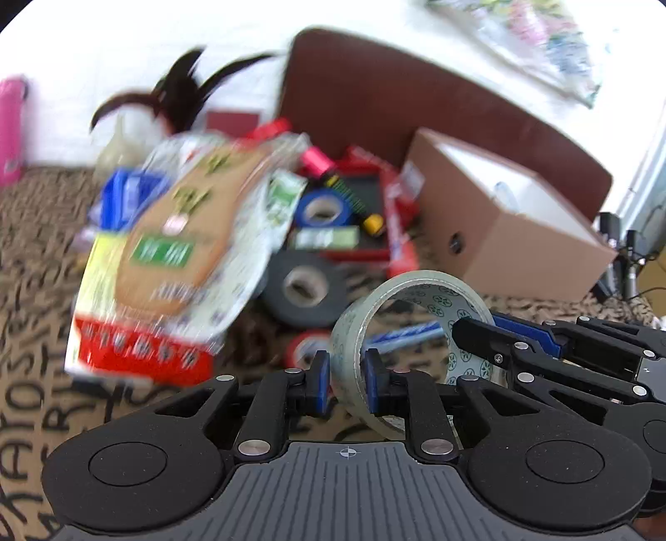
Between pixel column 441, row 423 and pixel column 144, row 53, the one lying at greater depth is pixel column 144, row 53.
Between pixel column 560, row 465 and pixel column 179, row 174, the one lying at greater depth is pixel column 179, row 174.
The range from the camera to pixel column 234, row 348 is 22 centimetres.
